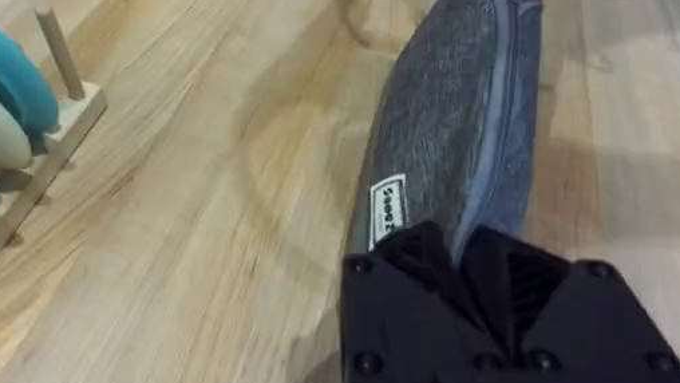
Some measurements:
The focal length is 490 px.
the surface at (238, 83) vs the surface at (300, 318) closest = The surface at (300, 318)
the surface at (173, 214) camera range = 0.26 m
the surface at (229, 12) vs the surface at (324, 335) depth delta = 0.13 m
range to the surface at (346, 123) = 0.32 m
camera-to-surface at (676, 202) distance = 0.33 m
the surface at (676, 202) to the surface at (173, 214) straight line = 0.32 m
